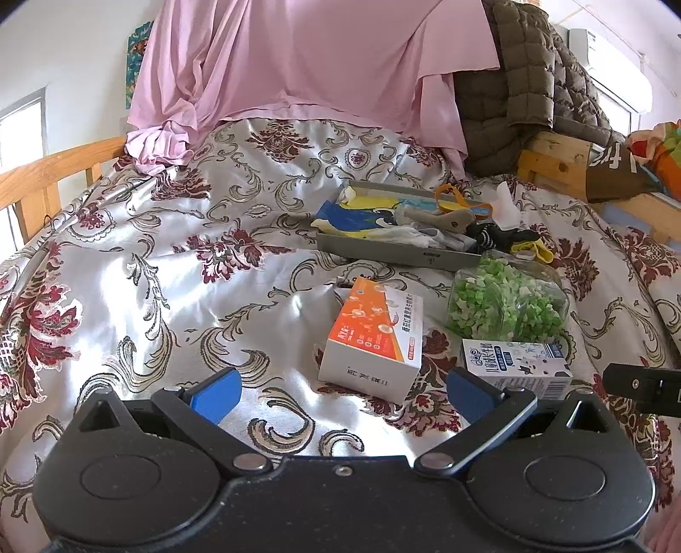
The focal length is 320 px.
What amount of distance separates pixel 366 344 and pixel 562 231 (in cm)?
49.7

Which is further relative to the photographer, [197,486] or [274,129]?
[274,129]

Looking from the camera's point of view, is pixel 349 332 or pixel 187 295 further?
pixel 187 295

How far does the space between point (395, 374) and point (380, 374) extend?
12 mm

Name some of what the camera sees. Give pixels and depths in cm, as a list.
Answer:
- grey tray (395,252): 44.6 cm
- pink sheet (298,64): 86.7 cm

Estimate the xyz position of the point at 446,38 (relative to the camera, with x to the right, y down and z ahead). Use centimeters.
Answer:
(31.4, -78.8, 71.1)

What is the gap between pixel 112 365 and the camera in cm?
20.0

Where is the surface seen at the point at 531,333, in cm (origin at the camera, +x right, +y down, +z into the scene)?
(20.6, 4.5, 30.6)

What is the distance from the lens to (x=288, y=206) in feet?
1.925

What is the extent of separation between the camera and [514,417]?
0.069 m

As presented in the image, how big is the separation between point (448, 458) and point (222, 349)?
0.774ft

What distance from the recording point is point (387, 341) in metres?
0.257

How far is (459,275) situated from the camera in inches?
14.05

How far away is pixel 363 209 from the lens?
0.607 metres

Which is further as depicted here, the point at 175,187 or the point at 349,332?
the point at 175,187

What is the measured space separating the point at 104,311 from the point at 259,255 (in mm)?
207

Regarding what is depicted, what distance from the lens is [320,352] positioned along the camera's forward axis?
11.26 inches

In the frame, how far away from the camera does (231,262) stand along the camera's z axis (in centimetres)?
36.1
